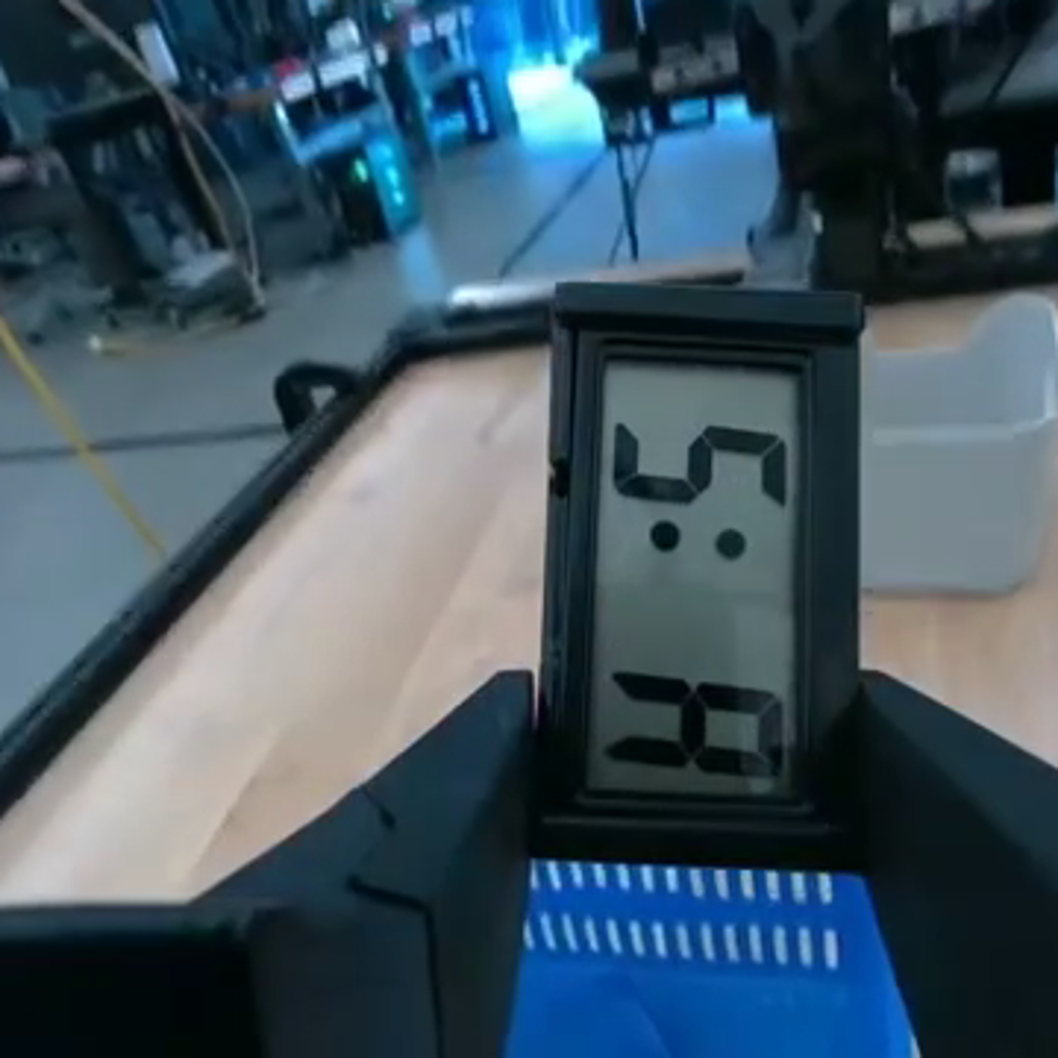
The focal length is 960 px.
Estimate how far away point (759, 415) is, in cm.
10.2
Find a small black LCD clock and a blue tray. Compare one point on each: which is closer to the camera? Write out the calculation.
Small black LCD clock: at (697, 680), depth ≈ 9.9 cm
Blue tray: at (692, 959), depth ≈ 28.8 cm
Depths: 9.9 < 28.8
Closer: small black LCD clock
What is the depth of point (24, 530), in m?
2.662
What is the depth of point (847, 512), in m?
0.102
